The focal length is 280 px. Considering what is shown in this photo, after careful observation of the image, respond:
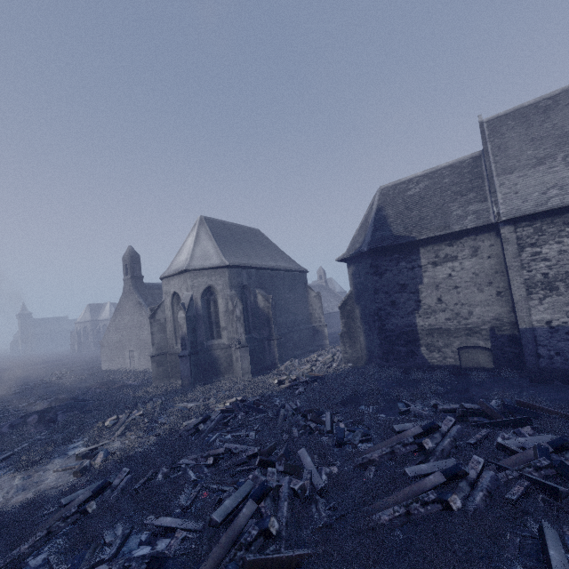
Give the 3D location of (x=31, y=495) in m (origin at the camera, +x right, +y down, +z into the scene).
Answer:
(-6.98, 5.83, 7.86)

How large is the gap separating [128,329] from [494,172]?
32.8 metres

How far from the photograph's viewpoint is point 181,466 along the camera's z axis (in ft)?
26.5

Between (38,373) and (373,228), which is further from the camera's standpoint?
(38,373)

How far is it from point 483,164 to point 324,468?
17066 mm

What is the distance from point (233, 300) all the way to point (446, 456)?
1384cm

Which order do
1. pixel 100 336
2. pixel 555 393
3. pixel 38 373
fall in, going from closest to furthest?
pixel 555 393 < pixel 38 373 < pixel 100 336

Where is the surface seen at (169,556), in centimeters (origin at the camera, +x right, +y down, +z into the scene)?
(-205, 486, 507)

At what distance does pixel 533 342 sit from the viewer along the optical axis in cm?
1177

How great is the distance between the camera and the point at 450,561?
4.04 m

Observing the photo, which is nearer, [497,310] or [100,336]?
[497,310]

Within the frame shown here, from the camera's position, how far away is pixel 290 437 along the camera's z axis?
8.74 metres

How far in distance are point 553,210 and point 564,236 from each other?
111 cm

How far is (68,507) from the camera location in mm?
6340

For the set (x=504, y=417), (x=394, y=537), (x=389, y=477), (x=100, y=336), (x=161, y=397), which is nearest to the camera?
(x=394, y=537)

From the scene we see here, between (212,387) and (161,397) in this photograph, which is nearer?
(161,397)

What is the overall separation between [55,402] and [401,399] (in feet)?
61.9

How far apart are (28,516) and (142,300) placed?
24.1m

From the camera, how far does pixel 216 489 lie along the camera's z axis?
22.0 ft

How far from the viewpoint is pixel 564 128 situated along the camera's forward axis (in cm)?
1285

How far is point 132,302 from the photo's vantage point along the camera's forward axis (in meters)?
29.3

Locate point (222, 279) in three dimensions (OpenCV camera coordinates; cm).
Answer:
(-413, -33, 1903)

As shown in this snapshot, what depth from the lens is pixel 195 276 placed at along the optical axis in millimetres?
18625
